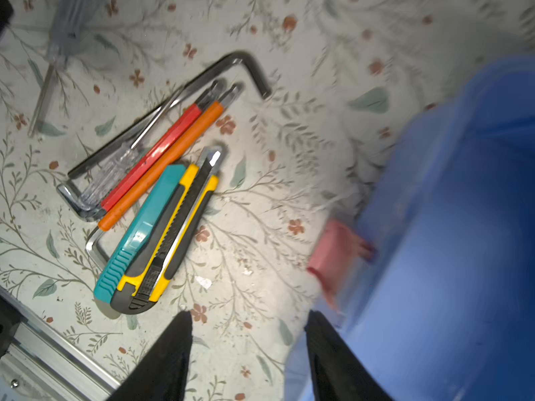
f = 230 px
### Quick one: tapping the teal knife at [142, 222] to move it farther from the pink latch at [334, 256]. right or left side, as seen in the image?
right

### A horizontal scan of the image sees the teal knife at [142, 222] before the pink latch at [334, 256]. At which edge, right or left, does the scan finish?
right

